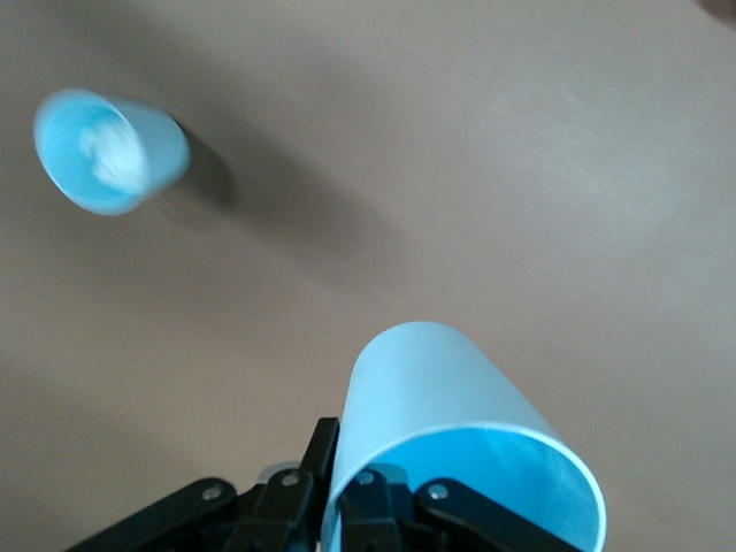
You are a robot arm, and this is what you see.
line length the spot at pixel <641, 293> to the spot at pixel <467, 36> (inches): 9.9
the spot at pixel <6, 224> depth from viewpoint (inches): 16.3
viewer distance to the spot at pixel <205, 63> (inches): 13.5
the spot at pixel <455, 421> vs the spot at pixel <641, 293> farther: spot at pixel <641, 293>
